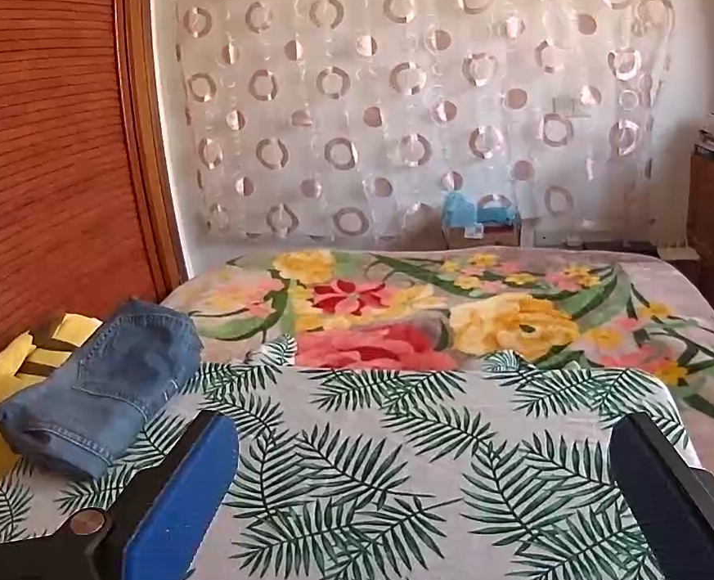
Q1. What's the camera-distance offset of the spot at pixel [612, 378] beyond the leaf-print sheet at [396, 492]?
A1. About 3.3 inches.

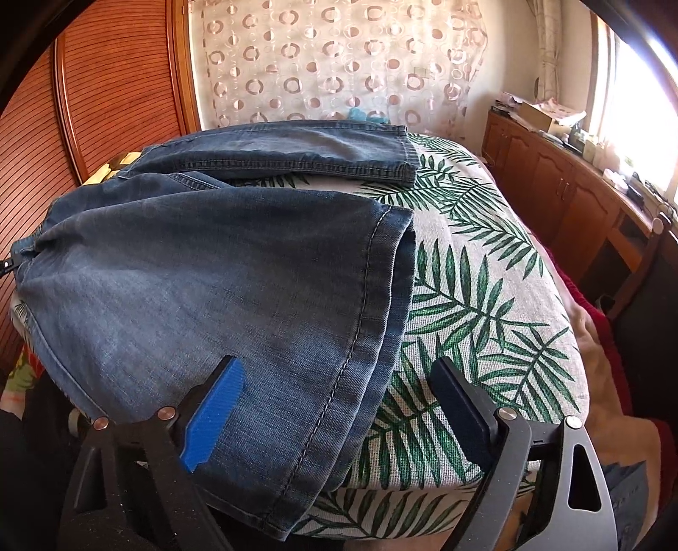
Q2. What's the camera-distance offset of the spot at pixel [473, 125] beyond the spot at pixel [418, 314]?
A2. About 55.9 inches.

